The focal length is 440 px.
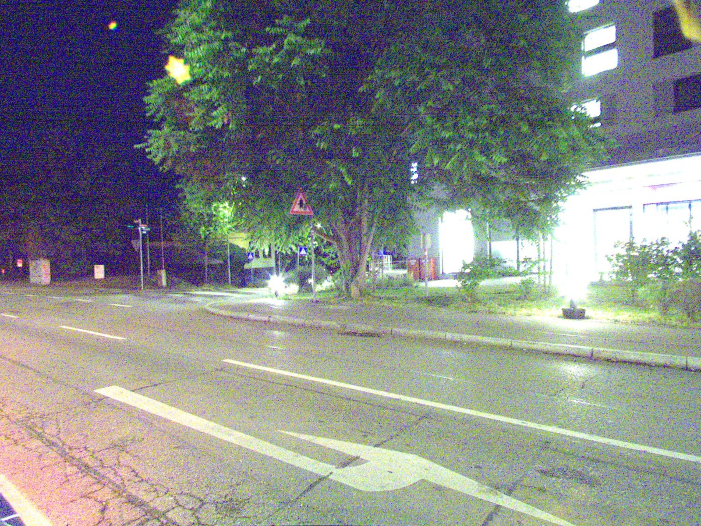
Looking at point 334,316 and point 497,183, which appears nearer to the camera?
point 334,316

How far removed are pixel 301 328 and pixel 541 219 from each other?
5.98 m

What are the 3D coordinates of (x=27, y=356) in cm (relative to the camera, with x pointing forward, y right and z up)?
(658, -510, -144)

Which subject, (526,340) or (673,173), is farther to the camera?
(673,173)

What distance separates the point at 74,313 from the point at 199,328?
599 centimetres

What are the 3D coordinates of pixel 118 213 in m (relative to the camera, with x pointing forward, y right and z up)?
(29.96, -16.50, 3.43)

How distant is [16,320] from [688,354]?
1408cm

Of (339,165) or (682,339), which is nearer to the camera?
(682,339)

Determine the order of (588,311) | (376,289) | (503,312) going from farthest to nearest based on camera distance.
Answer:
(376,289)
(503,312)
(588,311)

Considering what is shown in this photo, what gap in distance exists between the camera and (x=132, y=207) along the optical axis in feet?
101

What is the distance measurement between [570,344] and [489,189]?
22.8 feet

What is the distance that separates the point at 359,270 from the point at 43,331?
8001mm

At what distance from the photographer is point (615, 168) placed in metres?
16.5

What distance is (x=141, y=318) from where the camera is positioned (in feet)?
37.4

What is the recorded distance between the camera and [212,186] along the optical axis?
12.0 meters

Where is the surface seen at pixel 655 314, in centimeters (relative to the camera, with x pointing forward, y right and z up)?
(890, 588, -98)

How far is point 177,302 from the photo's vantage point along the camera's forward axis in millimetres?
17546

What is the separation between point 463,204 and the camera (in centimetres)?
1220

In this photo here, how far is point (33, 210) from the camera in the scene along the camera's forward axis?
1042 inches

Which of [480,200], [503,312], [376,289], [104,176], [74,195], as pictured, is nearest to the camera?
[503,312]

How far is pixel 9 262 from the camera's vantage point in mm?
45190

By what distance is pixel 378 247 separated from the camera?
16804mm

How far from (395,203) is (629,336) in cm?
587
